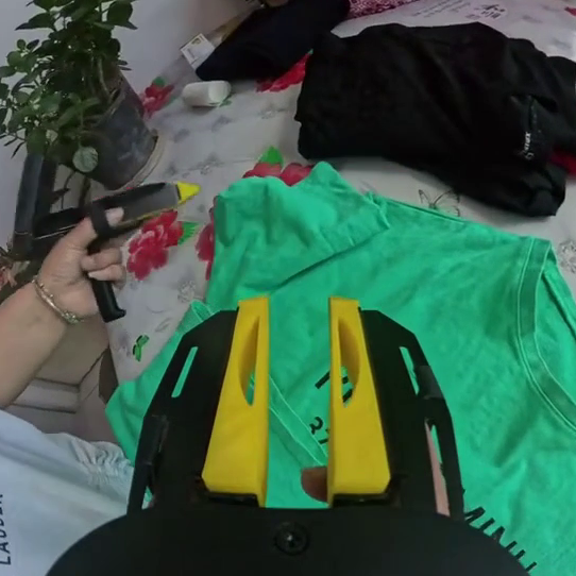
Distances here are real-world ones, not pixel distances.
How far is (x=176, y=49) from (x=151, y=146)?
19.72 inches

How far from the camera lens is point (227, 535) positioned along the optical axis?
0.137ft

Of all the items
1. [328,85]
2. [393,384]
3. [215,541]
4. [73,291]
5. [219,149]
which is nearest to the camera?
[215,541]

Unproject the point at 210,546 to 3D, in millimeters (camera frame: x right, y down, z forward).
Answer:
(-13, 45, 39)

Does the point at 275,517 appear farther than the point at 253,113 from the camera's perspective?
No

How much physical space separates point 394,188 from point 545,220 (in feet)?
0.503

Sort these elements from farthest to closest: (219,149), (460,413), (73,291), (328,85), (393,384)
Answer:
1. (219,149)
2. (328,85)
3. (73,291)
4. (460,413)
5. (393,384)

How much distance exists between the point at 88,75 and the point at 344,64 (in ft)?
1.357

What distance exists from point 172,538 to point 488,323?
0.790ft

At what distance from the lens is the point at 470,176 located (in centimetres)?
24.6

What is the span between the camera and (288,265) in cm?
28.4

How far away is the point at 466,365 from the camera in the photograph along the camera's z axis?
20.2cm

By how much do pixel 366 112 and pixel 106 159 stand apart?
44.4 centimetres

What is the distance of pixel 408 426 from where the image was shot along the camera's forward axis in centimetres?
6.7

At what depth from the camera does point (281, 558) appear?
0.125 ft

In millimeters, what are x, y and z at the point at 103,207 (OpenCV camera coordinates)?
(-167, -75, 238)

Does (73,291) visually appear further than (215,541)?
Yes

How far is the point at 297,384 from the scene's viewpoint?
0.250 m

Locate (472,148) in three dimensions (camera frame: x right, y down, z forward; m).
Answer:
(0.173, -0.133, 0.237)

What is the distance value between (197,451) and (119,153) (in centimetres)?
57.4

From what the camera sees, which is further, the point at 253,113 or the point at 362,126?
the point at 253,113

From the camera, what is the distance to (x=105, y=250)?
0.261m

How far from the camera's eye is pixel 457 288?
22.0cm
